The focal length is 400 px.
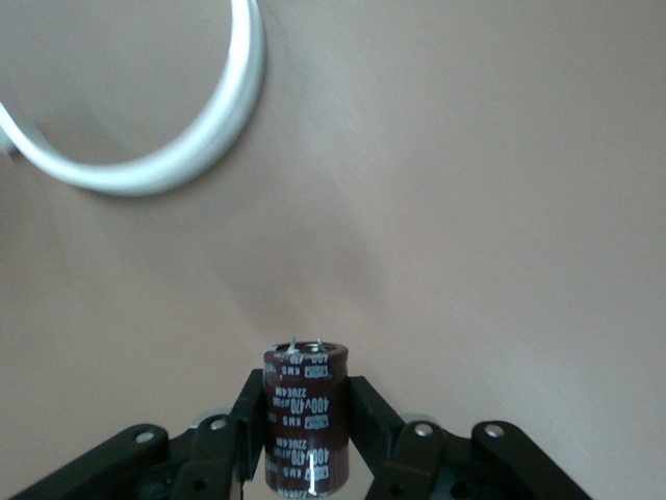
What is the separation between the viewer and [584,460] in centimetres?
21.0

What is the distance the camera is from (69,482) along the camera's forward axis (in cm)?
9.1

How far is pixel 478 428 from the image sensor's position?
0.357 ft

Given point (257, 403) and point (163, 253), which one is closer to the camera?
point (257, 403)

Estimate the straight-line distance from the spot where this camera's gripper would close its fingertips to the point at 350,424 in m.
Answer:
0.024

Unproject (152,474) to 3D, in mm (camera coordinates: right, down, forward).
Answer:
(-48, 57, 104)

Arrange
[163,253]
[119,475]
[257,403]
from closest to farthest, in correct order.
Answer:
[119,475]
[257,403]
[163,253]

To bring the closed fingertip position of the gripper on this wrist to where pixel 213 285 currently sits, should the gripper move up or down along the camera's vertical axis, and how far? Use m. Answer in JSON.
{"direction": "up", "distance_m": 0.044}

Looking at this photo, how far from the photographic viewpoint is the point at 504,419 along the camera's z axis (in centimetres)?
21.5

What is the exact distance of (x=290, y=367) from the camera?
0.137m

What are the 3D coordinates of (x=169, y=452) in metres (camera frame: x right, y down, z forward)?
(-0.046, 0.054, 0.110)

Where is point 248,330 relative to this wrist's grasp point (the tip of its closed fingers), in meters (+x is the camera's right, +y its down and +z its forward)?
(-0.040, -0.019, 0.067)

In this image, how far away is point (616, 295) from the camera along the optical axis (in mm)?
208

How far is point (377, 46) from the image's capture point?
22.2 cm

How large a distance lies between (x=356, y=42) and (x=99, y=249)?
19.3 cm

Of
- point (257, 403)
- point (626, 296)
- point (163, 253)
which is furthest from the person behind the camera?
point (163, 253)

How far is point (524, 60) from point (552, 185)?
0.068 meters

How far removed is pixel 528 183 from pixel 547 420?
4.96 inches

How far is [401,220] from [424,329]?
0.061 m

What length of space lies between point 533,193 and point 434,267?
6.5 centimetres

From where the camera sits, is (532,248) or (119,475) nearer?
(119,475)

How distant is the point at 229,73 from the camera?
20.8 centimetres

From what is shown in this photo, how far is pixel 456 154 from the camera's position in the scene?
217mm

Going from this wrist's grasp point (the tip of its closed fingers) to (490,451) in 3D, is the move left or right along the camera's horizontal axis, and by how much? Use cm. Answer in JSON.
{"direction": "right", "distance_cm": 4.8}

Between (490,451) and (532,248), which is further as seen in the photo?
(532,248)

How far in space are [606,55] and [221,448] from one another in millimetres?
251

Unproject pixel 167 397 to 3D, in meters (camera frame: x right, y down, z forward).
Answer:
(-0.100, 0.085, 0.237)
